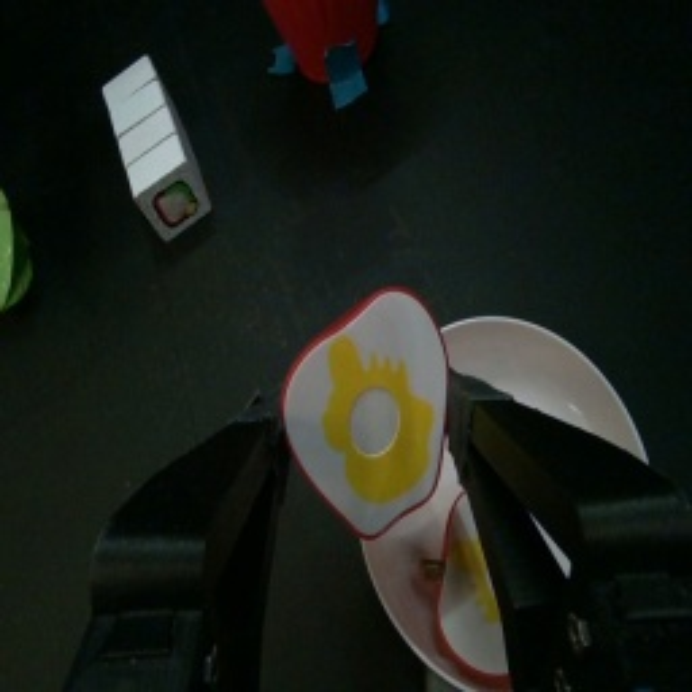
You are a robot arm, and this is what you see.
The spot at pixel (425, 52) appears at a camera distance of 308 millimeters.
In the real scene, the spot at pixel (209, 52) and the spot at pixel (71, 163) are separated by 130 millimeters, point to point.
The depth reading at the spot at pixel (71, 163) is 338 millimeters.
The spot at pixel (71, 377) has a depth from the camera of 272 millimeters.
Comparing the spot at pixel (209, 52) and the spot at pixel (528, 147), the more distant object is the spot at pixel (209, 52).
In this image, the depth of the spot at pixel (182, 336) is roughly 267 millimeters.
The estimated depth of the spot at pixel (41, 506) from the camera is 247 millimeters.
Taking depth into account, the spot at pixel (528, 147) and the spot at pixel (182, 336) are 236 millimeters apart.
